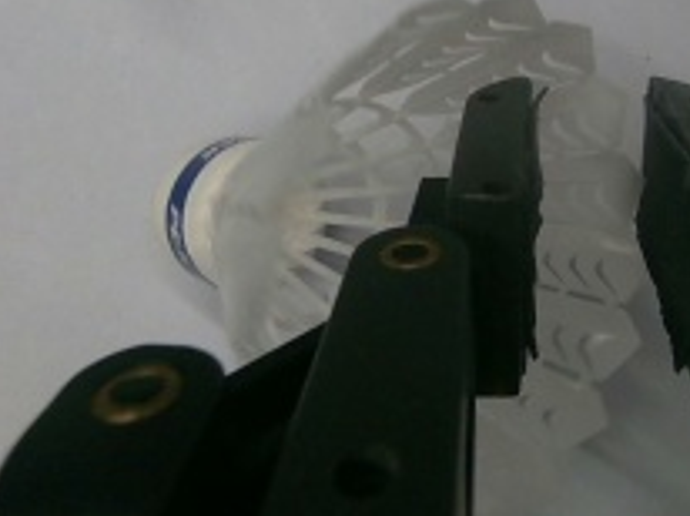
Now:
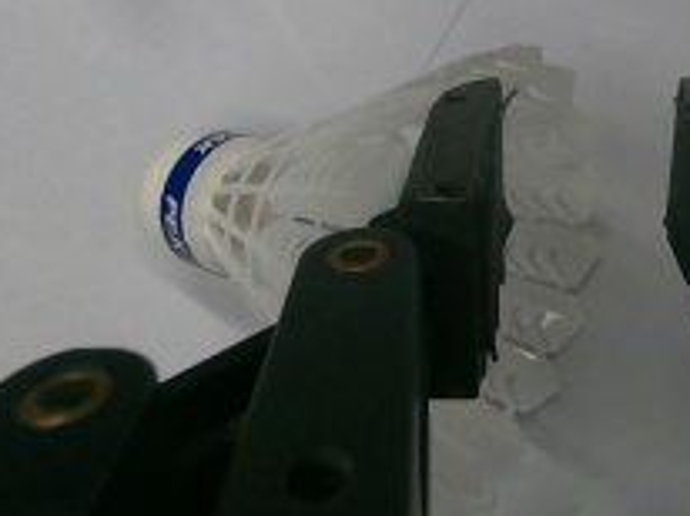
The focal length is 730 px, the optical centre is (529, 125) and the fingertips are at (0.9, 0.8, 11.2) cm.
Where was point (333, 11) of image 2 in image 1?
[371, 11]
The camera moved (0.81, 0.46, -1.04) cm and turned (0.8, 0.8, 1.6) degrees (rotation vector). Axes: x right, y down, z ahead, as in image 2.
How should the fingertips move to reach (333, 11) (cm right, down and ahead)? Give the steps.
In image 1: (371, 11)
Lens distortion: small
With the camera's turn undone = (371, 11) rotated by (-0.8, -0.8, -1.6) degrees = (358, 26)
Parallax in x = 358 - 333 = 25 px
Pixels from centre = 358 - 529 = -171 px
Depth = (focal length · move right - pixels from centre · move ahead) / parallax = (730 · 0.81 - (-171) · (-1.04)) / 25 = (591.3 - 177.84) / 25 = 413.46 / 25 = 16.5 cm
Right of the camera = (x - centre x) · depth / focal length = (333 - 529) · 16.5 / 730 = -4.4 cm
Down from the camera = (y - centre y) · depth / focal length = (11 - 125) · 16.5 / 730 = -2.6 cm
From the fingertips = (right, down, depth) - fingertips = (-4.4, -2.6, 16.5) - (0.9, 0.8, 11.2) = (-5.3, -3.4, 5.3) cm
Between the fingers? no
